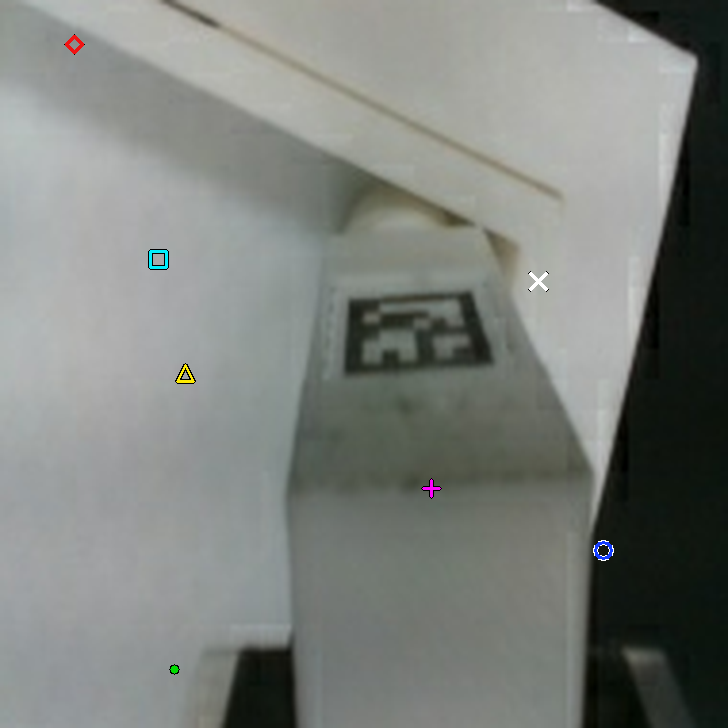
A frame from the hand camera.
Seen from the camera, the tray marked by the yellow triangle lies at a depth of 0.159 metres.
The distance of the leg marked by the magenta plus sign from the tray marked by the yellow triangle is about 0.113 metres.
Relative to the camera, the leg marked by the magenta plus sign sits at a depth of 0.059 metres.
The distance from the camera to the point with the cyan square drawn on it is 0.154 metres.
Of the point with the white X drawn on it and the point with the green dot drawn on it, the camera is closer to the point with the white X drawn on it.
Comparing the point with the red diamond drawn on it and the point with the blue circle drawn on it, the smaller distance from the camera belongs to the point with the red diamond drawn on it.
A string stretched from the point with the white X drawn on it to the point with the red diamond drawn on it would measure 0.111 metres.
